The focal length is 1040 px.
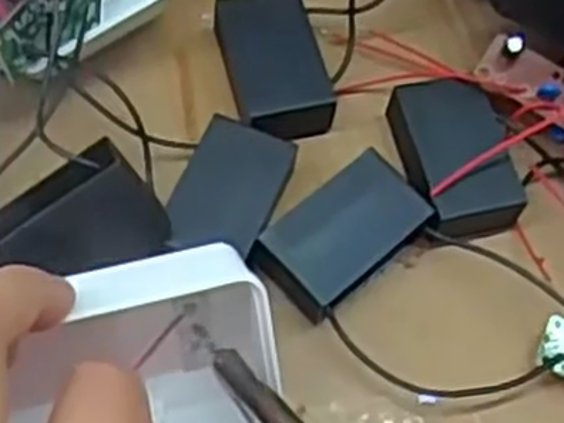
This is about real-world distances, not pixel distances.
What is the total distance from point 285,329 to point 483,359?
0.194 ft

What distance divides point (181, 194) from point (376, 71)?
0.08m

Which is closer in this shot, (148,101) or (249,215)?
(249,215)

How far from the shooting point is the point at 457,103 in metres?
0.33

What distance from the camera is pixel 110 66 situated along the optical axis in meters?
0.34

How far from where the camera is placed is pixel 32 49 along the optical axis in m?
0.32

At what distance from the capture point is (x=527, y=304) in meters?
0.32

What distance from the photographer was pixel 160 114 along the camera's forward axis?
0.34m

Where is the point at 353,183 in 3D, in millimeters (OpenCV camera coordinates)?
(22, -9, 314)

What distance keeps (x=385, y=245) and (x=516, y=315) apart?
47mm

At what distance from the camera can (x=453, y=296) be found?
32.0 centimetres

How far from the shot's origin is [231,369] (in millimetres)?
267

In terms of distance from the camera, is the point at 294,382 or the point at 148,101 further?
the point at 148,101

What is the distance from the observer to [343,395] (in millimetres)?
302

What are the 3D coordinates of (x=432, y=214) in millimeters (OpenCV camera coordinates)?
(45, 1, 312)

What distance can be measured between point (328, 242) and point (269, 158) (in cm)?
3.3

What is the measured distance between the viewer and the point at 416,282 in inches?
12.65

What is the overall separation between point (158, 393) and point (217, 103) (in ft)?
0.34

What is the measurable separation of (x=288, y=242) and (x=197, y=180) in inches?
1.33

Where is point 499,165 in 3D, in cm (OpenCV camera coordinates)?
(6.7, -1.4, 32.1)
